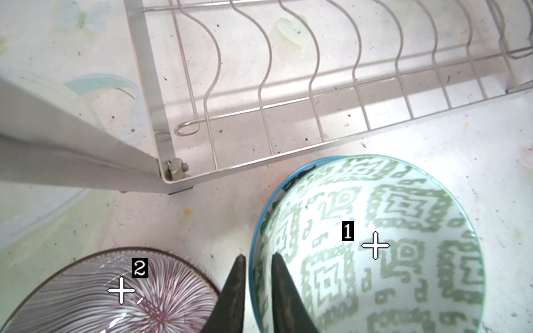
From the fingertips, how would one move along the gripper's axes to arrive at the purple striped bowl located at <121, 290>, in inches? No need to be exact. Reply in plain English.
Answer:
4 in to the left, 2 in down and 1 in forward, gripper frame.
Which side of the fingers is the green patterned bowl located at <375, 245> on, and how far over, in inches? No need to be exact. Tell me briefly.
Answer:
Maybe 3 in to the right.
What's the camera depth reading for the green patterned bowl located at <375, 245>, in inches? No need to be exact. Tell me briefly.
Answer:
About 5 in.
